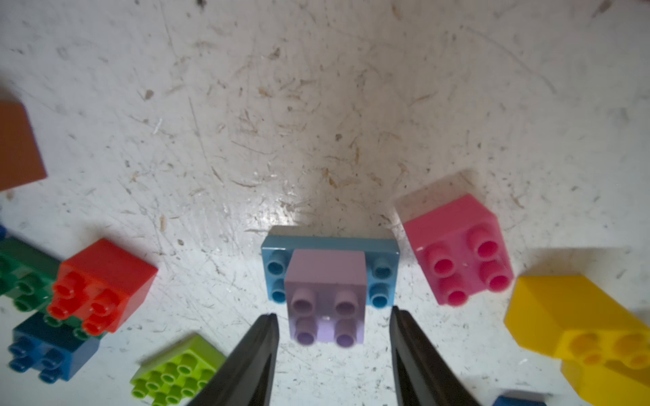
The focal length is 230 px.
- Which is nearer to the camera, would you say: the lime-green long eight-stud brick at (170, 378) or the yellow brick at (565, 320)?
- The yellow brick is in front.
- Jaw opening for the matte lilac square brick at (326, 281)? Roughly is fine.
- Around 31 millimeters, I'd say.
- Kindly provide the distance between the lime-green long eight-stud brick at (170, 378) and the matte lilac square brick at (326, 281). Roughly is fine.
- ~136 millimeters
